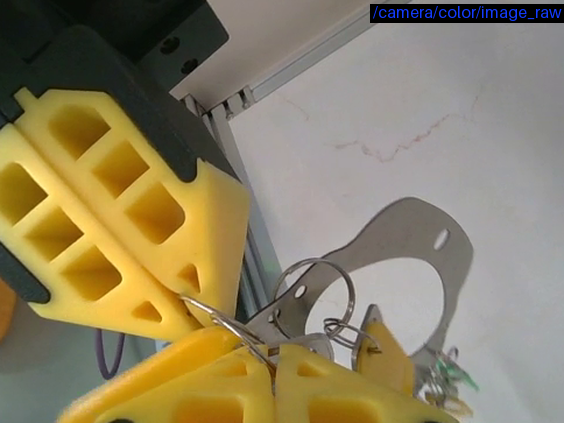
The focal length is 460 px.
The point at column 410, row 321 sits 409 mm from the camera.
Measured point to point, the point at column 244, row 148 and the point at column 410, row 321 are 317 mm apart.
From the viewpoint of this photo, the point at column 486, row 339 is 375 mm away.
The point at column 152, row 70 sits 139 mm from the camera.
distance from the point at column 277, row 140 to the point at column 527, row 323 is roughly 348 mm
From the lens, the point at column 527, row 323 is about 367 mm away.
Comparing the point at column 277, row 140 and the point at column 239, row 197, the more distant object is the point at column 277, row 140.
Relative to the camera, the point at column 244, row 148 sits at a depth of 610 mm.
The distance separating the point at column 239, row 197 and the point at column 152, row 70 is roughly 57 mm.
